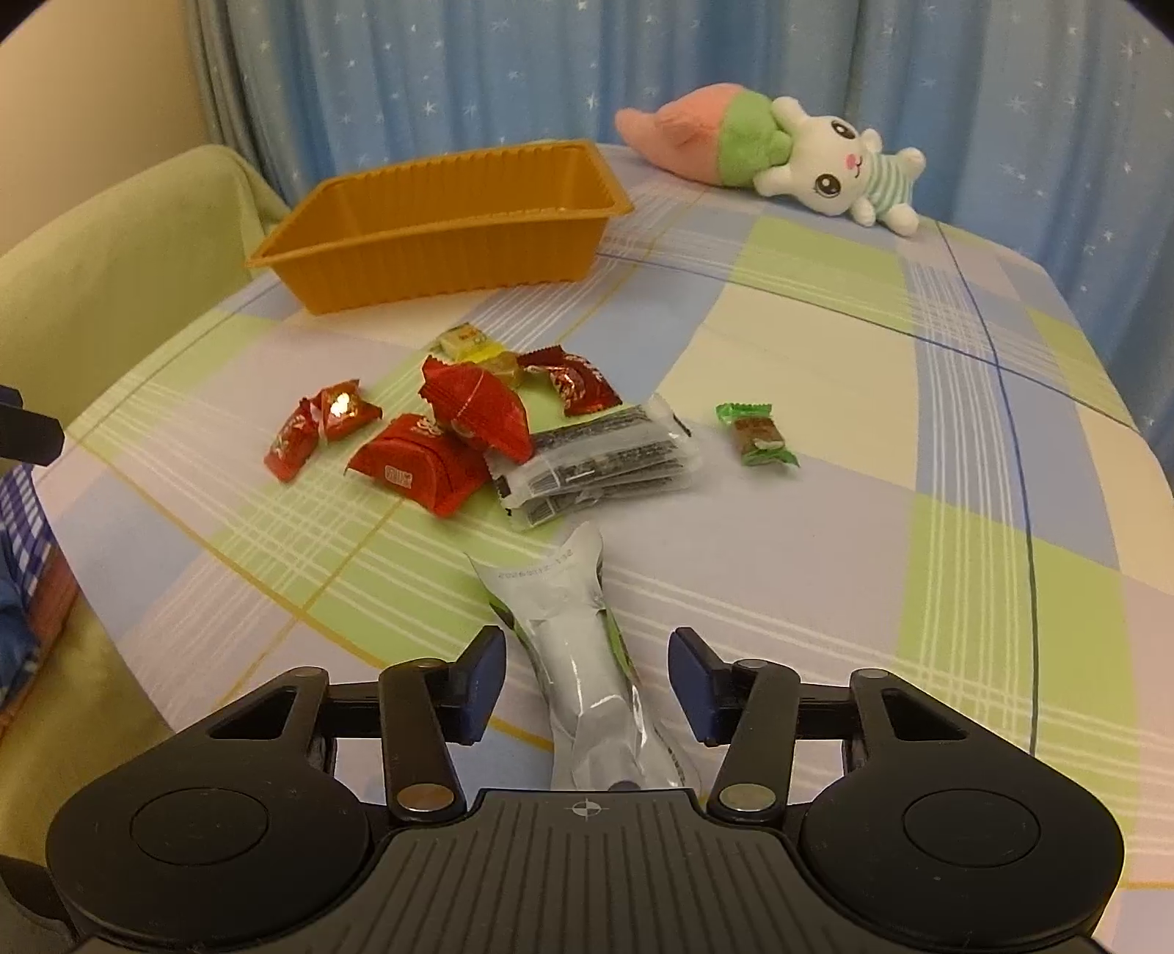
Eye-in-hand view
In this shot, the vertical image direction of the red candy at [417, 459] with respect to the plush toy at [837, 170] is down.
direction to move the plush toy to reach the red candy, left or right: left
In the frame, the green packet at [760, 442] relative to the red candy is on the right.
